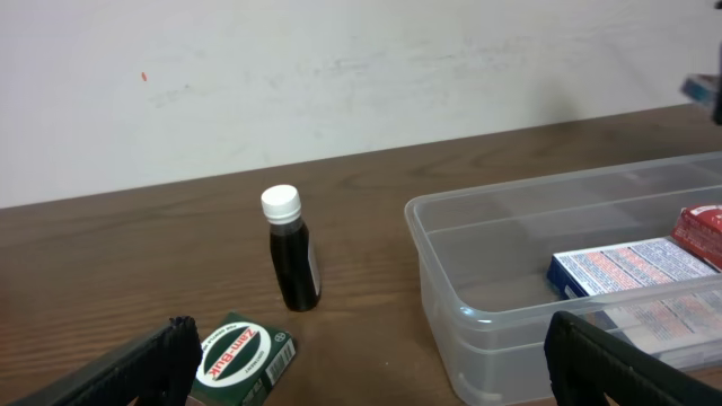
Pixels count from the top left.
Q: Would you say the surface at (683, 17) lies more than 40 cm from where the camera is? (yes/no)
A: yes
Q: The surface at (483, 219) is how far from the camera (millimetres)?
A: 320 mm.
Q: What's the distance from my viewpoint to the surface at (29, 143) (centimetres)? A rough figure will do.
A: I'd estimate 54 cm.
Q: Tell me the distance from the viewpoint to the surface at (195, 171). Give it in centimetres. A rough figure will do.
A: 60 cm, roughly.
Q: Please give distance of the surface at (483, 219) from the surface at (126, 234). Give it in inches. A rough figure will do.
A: I'd say 18 in.
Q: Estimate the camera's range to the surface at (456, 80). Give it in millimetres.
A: It's roughly 594 mm from the lens.
